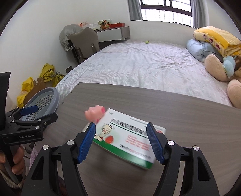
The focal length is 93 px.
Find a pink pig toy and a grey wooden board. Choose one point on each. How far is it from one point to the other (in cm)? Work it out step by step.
Pink pig toy: at (94, 114), depth ≈ 17.7 cm
Grey wooden board: at (180, 114), depth ≈ 19.5 cm
Gap in the image plane ≈ 20.1 cm
Depth gap = 19.5 - 17.7 = 1.8 cm
Straight-line distance = √(gap in the image plane² + depth gap²) = √(20.1² + 1.8²) = 20.2 cm
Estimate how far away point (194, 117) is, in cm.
18.2
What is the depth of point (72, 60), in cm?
149.5
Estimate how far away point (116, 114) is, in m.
0.186
